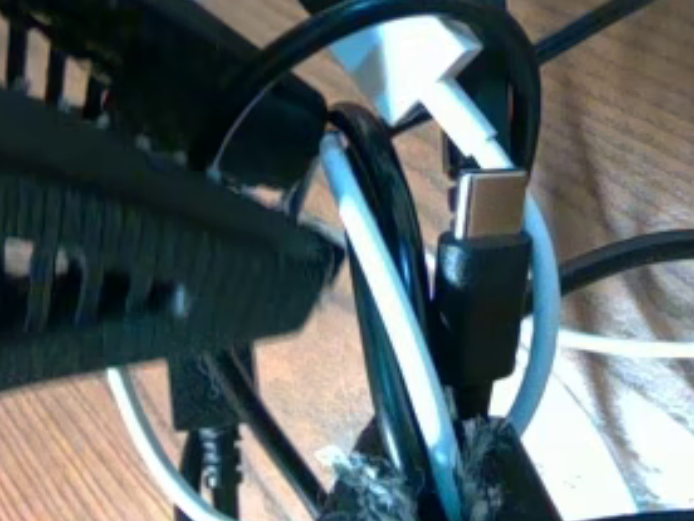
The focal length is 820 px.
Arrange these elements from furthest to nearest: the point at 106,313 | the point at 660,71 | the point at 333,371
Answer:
the point at 333,371, the point at 660,71, the point at 106,313

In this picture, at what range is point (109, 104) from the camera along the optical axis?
0.303 feet

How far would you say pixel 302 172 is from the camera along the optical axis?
0.10 m

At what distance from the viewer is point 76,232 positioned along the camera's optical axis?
2.87 inches

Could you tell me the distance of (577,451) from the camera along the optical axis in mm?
178

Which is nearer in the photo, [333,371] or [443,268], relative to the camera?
[443,268]

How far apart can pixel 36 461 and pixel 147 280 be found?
0.27 m

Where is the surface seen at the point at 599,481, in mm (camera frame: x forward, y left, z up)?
(174, -55, -48)

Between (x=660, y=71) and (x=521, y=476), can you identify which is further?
(x=660, y=71)

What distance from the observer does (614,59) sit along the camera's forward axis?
0.577ft

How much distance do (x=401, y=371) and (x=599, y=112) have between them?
111mm

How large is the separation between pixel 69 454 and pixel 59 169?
10.09 inches

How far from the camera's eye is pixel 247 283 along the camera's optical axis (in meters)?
0.08

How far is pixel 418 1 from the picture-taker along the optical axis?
0.282ft

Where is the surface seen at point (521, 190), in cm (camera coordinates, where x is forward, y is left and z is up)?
(9.2, -2.0, 0.8)

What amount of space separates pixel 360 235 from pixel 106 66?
33mm

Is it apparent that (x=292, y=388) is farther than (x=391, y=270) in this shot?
Yes

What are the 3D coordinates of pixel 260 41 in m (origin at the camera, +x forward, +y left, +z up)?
(0.251, 0.026, 0.067)

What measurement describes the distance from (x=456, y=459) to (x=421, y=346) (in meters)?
0.01

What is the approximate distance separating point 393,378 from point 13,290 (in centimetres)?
3.9

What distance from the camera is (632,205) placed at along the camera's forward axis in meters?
0.17

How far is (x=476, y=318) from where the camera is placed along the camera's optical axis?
9.4cm

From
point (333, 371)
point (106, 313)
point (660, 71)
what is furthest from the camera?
point (333, 371)
